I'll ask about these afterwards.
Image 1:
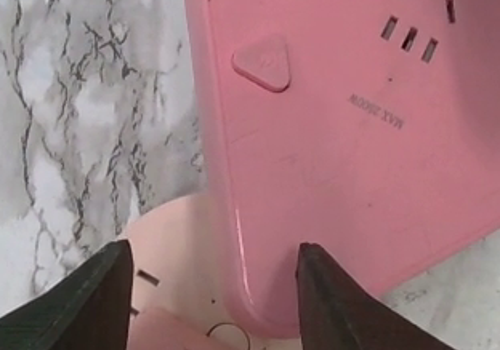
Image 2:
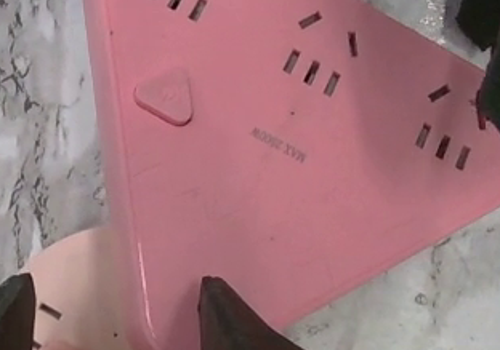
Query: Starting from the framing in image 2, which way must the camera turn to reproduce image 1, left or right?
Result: Left.
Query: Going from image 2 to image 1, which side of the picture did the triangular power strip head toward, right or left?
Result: Right.
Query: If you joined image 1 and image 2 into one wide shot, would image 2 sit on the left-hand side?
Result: No.
